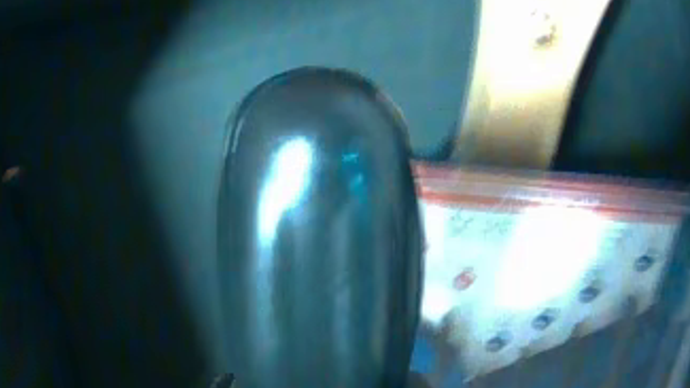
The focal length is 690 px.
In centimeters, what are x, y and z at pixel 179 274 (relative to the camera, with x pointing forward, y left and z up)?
(17.6, 4.2, -2.1)

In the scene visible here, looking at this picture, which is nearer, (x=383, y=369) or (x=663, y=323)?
(x=383, y=369)

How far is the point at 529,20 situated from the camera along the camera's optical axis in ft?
0.495

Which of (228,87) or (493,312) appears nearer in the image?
(493,312)

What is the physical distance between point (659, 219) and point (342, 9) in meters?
0.089

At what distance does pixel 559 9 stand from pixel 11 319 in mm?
139

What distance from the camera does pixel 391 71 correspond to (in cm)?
17.7

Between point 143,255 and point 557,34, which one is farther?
point 143,255

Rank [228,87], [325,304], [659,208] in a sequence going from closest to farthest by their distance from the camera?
[325,304] → [659,208] → [228,87]

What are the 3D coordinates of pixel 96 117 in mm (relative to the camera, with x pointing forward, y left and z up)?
(168, 62, 19)

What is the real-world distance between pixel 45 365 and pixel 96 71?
72 mm

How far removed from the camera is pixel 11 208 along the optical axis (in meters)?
0.164

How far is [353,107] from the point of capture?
0.072 m

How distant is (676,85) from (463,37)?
0.059m

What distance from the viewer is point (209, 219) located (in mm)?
175

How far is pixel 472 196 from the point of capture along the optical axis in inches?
5.69

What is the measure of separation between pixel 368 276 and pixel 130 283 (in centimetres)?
11.8

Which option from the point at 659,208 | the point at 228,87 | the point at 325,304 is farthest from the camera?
the point at 228,87

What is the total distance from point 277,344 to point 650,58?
0.152 m

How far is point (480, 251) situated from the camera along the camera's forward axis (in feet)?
0.482

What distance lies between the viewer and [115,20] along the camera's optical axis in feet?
0.541

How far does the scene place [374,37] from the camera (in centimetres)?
17.6

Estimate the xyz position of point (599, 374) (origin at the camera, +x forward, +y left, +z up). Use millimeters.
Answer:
(159, -57, -41)
